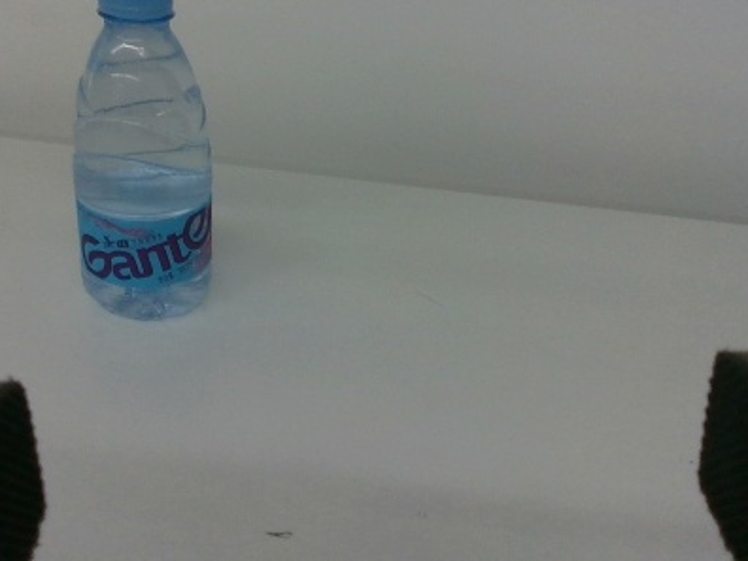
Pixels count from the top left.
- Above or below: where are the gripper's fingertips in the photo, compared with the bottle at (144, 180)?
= below
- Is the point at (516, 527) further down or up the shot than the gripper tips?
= down
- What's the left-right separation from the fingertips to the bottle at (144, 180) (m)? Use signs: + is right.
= -0.095
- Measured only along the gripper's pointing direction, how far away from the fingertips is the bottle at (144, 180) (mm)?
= 270
